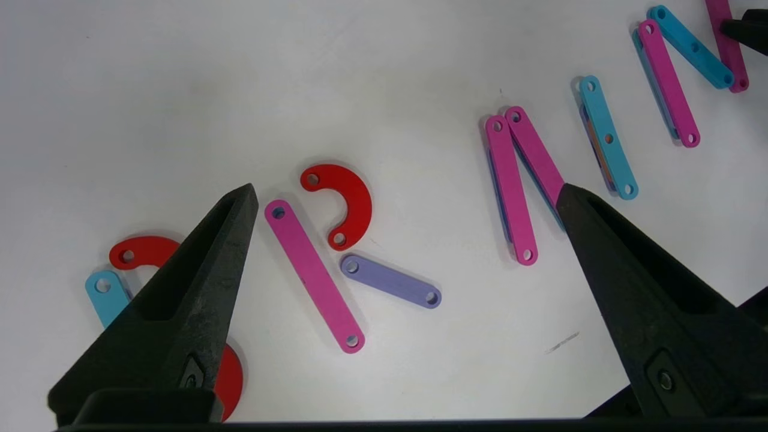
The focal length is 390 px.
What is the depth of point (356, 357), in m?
0.307
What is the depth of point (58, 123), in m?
0.263
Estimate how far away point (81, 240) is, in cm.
26.5
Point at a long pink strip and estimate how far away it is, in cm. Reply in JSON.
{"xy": [500, 138], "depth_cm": 32.3}
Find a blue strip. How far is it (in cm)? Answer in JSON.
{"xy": [593, 98], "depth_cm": 34.6}
